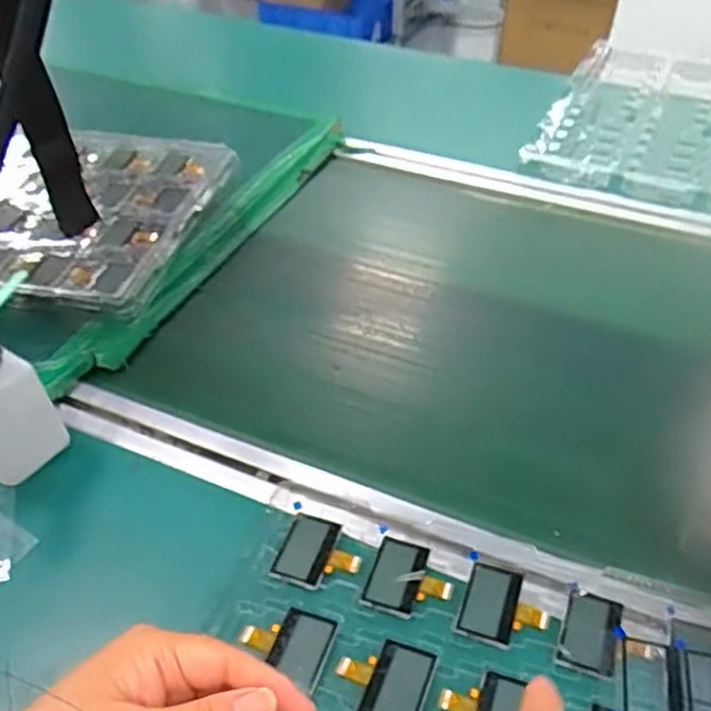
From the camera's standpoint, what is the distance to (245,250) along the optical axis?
652 millimetres

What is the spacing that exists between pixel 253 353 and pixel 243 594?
21.6 cm

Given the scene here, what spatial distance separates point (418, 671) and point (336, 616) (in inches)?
2.13

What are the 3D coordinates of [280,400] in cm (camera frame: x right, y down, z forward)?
(-5.6, 3.7, 50.8)

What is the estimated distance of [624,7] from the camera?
1.402m

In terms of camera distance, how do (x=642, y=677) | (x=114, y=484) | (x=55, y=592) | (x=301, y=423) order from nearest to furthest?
1. (x=642, y=677)
2. (x=55, y=592)
3. (x=114, y=484)
4. (x=301, y=423)

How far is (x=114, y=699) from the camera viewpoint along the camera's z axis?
9.51 inches

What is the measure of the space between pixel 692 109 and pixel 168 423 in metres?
0.707

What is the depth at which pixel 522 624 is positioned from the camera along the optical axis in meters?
0.355

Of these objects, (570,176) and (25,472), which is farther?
(570,176)

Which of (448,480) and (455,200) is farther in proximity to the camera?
(455,200)

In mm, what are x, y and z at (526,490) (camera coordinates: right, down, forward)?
(134, 109, 521)

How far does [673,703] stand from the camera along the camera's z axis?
0.318 meters

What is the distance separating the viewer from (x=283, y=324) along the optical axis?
553 millimetres

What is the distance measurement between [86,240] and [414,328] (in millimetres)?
288

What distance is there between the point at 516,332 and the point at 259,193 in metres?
0.288

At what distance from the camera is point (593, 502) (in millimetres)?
510

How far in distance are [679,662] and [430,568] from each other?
0.140 metres

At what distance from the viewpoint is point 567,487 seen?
1.706ft

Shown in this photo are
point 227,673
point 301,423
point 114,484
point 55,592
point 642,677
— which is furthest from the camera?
point 301,423

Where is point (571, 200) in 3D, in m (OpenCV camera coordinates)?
(0.215, -0.147, 0.714)

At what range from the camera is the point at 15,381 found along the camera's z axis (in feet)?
1.315

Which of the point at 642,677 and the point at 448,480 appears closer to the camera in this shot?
the point at 642,677
